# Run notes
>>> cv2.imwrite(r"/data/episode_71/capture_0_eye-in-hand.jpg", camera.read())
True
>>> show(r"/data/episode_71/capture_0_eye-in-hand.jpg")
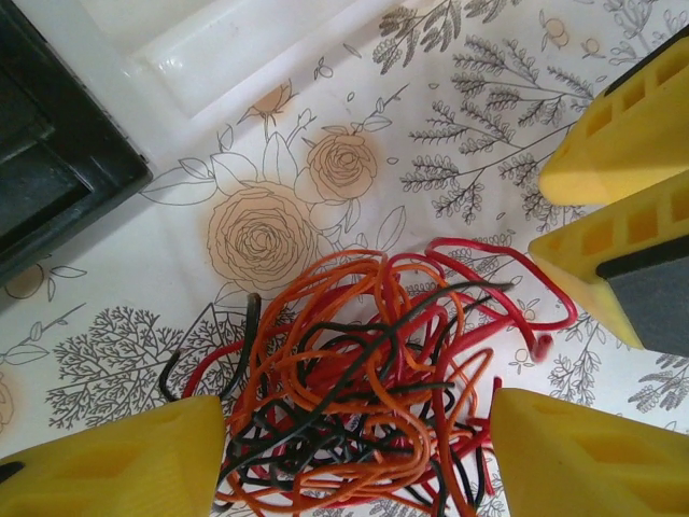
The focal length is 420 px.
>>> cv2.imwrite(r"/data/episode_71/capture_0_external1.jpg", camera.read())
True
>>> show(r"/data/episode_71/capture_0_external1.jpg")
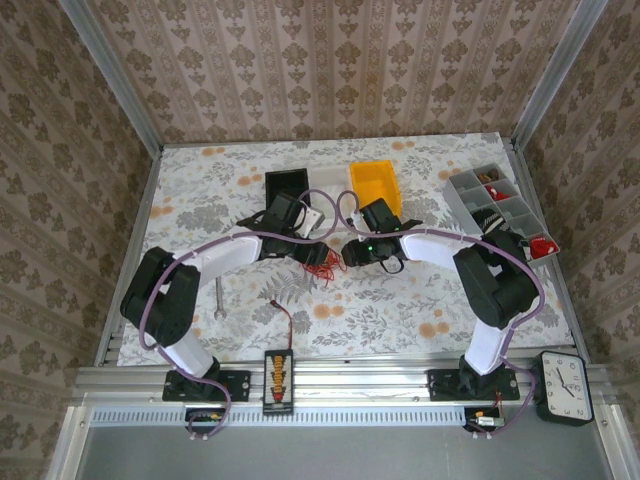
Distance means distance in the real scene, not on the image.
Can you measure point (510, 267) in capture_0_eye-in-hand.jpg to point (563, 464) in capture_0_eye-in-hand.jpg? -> 12.0 centimeters
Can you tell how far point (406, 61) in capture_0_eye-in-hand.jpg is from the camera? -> 17.1 centimeters
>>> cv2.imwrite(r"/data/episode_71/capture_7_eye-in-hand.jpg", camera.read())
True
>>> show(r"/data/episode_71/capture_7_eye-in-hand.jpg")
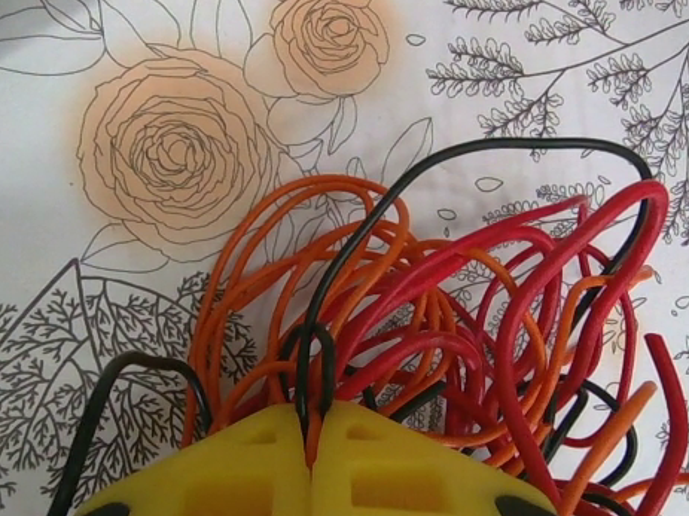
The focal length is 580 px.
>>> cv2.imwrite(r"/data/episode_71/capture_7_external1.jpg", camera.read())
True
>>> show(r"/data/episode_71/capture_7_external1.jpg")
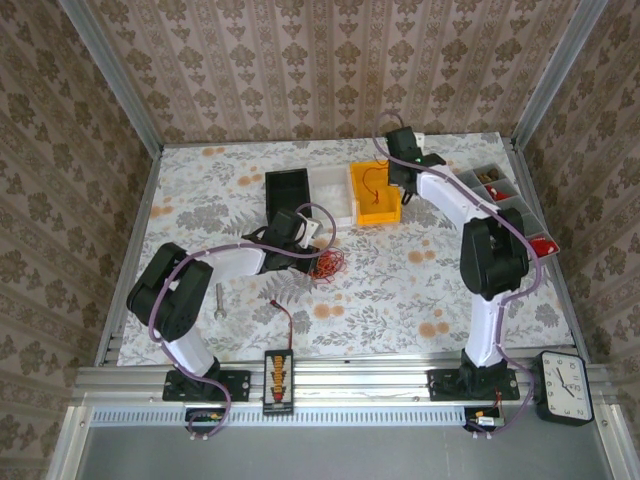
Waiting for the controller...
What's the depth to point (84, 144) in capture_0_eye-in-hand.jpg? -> 10.1 centimeters
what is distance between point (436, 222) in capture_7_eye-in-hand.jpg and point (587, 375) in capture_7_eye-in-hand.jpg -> 4.6 centimeters
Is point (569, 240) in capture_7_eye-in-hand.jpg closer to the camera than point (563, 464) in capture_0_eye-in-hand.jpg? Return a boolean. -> false
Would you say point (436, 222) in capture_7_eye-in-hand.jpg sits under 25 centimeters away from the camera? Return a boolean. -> true
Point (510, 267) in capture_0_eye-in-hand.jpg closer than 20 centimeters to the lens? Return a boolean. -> true
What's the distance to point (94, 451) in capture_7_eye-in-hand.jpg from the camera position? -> 10.4 centimeters
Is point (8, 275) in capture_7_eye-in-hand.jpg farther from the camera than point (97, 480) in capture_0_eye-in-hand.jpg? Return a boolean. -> true
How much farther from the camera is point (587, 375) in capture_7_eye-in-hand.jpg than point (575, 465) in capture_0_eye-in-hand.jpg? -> 6.9 centimeters
